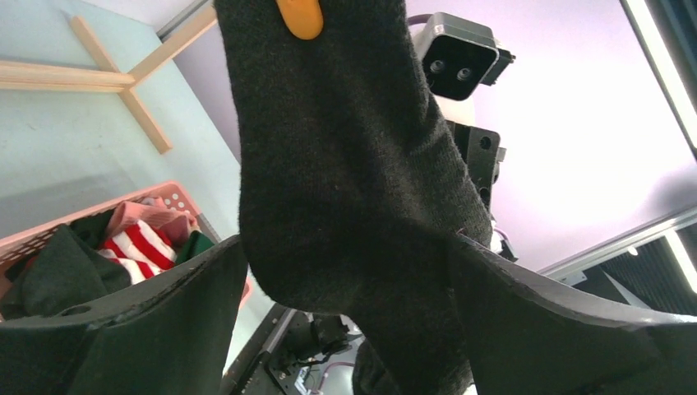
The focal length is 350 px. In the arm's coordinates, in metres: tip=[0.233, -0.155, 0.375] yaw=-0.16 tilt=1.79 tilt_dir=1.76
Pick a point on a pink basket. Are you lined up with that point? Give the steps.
Pink basket: pixel (20, 244)
Going straight down, the gripper lands at: (346, 241)
Error right in the picture ≈ -0.086 m
Error up in the picture ≈ 0.137 m
Picture right, in the arm's axes = (cos(yaw), sin(yaw)) = (cos(-0.16), sin(-0.16)) = (0.987, -0.159)
Picture up, in the arm's axes = (-sin(yaw), cos(yaw)) = (0.159, 0.987)
Move = error right · picture right + error up · picture up = -0.086 · (0.987, -0.159) + 0.137 · (0.159, 0.987) = (-0.063, 0.149) m
Goal = tip + move = (0.233, -0.155) + (-0.063, 0.149) = (0.170, -0.006) m
Length of the move = √((-0.063)² + 0.149²) = 0.162 m
Lined up (within 0.02 m)? 0.162 ≥ 0.02, so no
